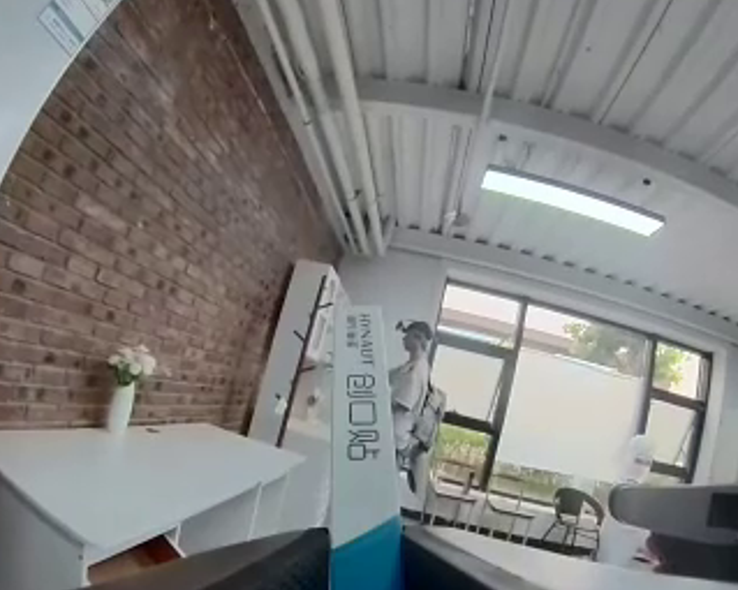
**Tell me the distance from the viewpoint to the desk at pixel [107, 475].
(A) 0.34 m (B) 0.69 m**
B

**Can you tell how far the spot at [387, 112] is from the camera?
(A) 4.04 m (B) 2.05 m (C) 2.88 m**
B

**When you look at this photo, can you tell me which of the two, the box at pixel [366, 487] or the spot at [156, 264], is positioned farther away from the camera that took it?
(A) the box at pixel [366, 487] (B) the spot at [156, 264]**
B

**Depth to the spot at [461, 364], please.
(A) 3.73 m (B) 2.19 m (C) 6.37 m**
A

